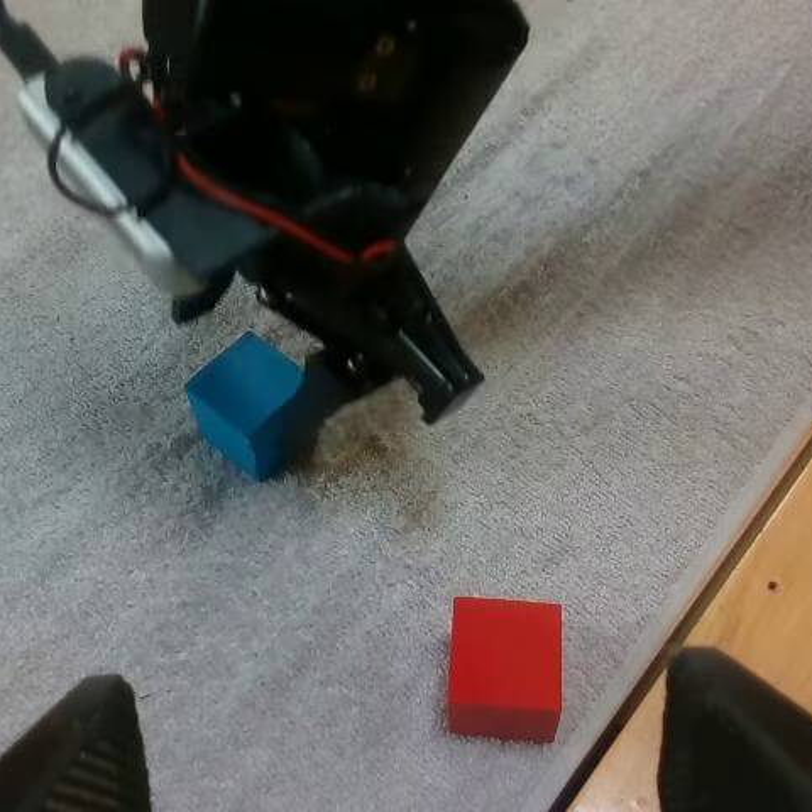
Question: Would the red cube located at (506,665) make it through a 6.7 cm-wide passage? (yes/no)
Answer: yes

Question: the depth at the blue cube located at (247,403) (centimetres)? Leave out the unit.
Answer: 41.8

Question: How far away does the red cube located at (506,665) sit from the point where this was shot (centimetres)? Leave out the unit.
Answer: 33.4

